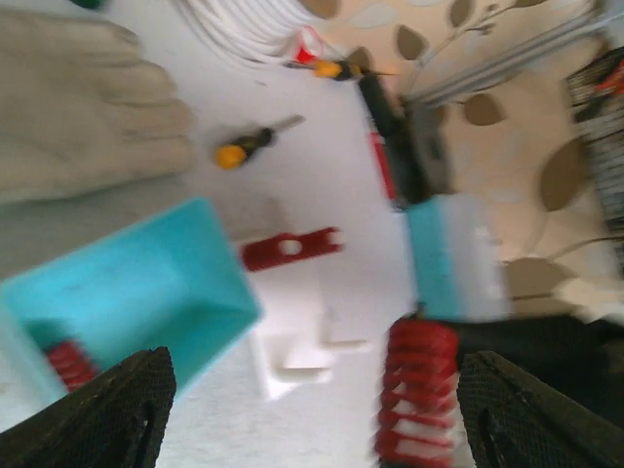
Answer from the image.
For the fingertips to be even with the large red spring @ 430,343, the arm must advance fifty-six millimetres.
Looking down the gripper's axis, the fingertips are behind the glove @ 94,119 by two hundred nineteen millimetres.
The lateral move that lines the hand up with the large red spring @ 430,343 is forty-seven millimetres right.
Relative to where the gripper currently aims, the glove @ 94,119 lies one hundred seventy-one millimetres left and thirty-one millimetres up.
